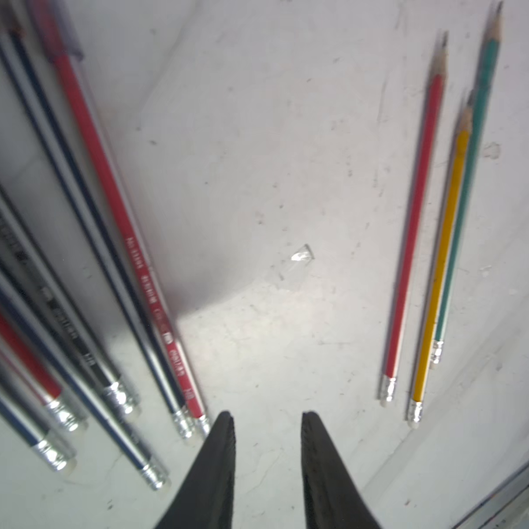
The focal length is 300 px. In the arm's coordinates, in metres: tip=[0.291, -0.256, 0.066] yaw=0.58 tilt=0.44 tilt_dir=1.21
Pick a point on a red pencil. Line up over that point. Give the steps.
Red pencil: at (440, 63)
Going straight down, the gripper lands at: (236, 352)
Offset right in the picture ≈ 0.104 m
Offset up in the picture ≈ 0.126 m
Picture right, in the arm's axes = (cos(yaw), sin(yaw)) = (cos(0.58), sin(0.58)) = (0.836, 0.548)
Picture up, in the arm's axes = (-sin(yaw), cos(yaw)) = (-0.548, 0.836)
Move = offset right · picture right + offset up · picture up = 0.104 · (0.836, 0.548) + 0.126 · (-0.548, 0.836) = (0.018, 0.162) m
New position = tip + move = (0.291, -0.256) + (0.018, 0.162) = (0.309, -0.094) m
Distance to move = √(0.018² + 0.162²) = 0.163 m
Lined up before the move (within 0.02 m)? 0.163 ≥ 0.02, so no
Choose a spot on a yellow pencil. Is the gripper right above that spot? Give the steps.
Yellow pencil: at (463, 129)
Going straight down, the gripper lands at: (236, 352)
Offset right in the picture ≈ 0.122 m
Offset up in the picture ≈ 0.099 m
Picture right, in the arm's axes = (cos(yaw), sin(yaw)) = (cos(0.58), sin(0.58)) = (0.836, 0.548)
Picture up, in the arm's axes = (-sin(yaw), cos(yaw)) = (-0.548, 0.836)
Move = offset right · picture right + offset up · picture up = 0.122 · (0.836, 0.548) + 0.099 · (-0.548, 0.836) = (0.048, 0.150) m
New position = tip + move = (0.291, -0.256) + (0.048, 0.150) = (0.339, -0.106) m
Distance to move = √(0.048² + 0.150²) = 0.157 m
Lined up (within 0.02 m)? 0.157 ≥ 0.02, so no
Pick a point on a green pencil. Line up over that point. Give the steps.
Green pencil: at (493, 39)
Going straight down, the gripper lands at: (236, 352)
Offset right in the picture ≈ 0.134 m
Offset up in the picture ≈ 0.139 m
Picture right, in the arm's axes = (cos(yaw), sin(yaw)) = (cos(0.58), sin(0.58)) = (0.836, 0.548)
Picture up, in the arm's axes = (-sin(yaw), cos(yaw)) = (-0.548, 0.836)
Move = offset right · picture right + offset up · picture up = 0.134 · (0.836, 0.548) + 0.139 · (-0.548, 0.836) = (0.036, 0.190) m
New position = tip + move = (0.291, -0.256) + (0.036, 0.190) = (0.327, -0.066) m
Distance to move = √(0.036² + 0.190²) = 0.193 m
Lined up before the move (within 0.02 m)? 0.193 ≥ 0.02, so no
